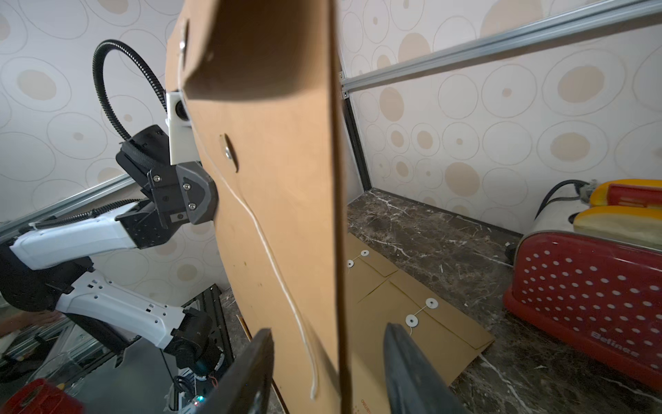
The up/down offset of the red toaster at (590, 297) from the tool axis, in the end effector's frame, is 6.4 inches down.
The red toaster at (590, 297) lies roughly 17.1 inches from the fingertips.
